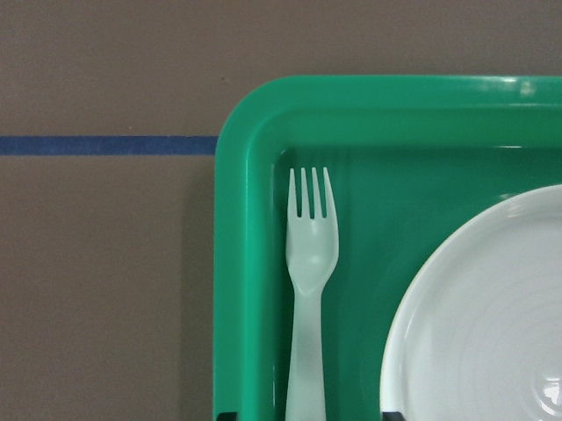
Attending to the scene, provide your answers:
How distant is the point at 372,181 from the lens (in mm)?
202

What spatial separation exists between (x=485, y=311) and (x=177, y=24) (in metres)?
0.209

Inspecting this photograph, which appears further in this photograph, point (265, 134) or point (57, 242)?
point (57, 242)

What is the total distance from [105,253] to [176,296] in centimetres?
4.2

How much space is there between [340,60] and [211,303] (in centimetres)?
13.9

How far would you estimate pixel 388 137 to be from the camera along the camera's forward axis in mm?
196

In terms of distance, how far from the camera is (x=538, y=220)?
19.1 centimetres

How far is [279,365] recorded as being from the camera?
0.649 feet

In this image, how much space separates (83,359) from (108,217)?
0.236 feet

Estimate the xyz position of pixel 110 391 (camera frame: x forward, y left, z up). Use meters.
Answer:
(0.202, 0.085, -0.089)

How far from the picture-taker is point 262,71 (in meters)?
0.208

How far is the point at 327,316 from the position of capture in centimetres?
20.0

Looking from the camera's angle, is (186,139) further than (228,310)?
Yes

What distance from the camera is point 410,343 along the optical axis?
0.192 m

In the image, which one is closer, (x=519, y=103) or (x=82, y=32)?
(x=519, y=103)

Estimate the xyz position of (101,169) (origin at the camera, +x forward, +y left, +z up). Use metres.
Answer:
(0.206, 0.091, 0.022)

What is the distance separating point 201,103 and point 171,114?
1.6 cm

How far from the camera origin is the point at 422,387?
0.630ft

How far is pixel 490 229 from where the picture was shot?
0.188 meters

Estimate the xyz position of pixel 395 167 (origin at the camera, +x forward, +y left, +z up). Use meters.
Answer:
(0.203, -0.057, 0.022)

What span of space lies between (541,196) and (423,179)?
51 mm
